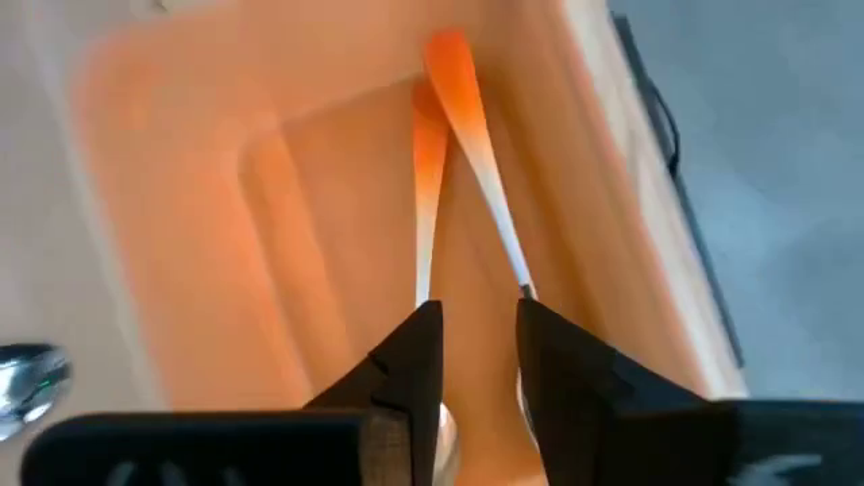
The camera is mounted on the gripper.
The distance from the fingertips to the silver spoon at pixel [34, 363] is 18.9 centimetres.
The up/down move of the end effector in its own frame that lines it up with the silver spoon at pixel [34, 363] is 5.2 centimetres down.
